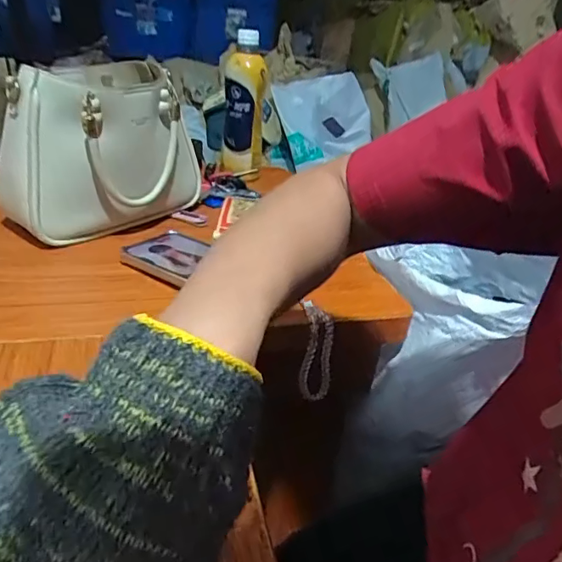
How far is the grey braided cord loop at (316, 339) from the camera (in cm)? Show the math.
Opposite edges: (311, 300), (308, 401)
Real span ≈ 9.6 cm
Apparent span = √((311 − 308)² + (401 − 300)²) = 101 px
Focal length ≈ 510 px
Distance = focal length × real span / apparent span = 510 × 9.6 / 101 = 48.5 cm
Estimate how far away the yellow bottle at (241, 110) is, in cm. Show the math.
Opposite edges: (246, 28), (243, 173)
Real span ≈ 22.8 cm
Apparent span = √((246 − 243)² + (173 − 28)²) = 145 px
Distance = focal length × real span / apparent span = 510 × 22.8 / 145 = 80.2 cm
